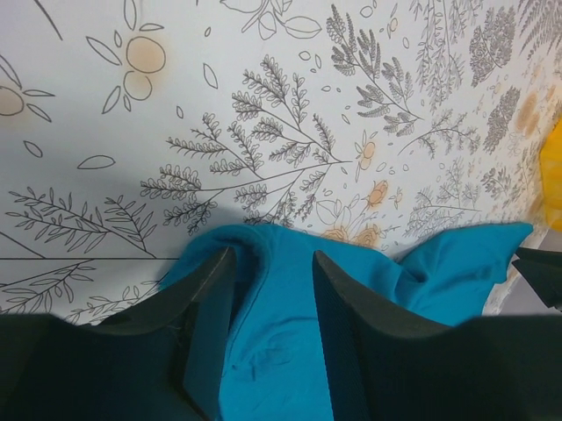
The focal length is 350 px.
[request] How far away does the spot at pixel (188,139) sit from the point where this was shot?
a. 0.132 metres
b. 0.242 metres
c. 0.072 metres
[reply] a
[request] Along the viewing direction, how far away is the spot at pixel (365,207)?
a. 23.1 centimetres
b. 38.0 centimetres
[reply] a
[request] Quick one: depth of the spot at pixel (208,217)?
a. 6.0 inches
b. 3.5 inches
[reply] a
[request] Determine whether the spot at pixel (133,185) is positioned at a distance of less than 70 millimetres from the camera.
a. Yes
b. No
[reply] b
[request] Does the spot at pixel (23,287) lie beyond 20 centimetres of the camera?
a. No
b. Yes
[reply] a
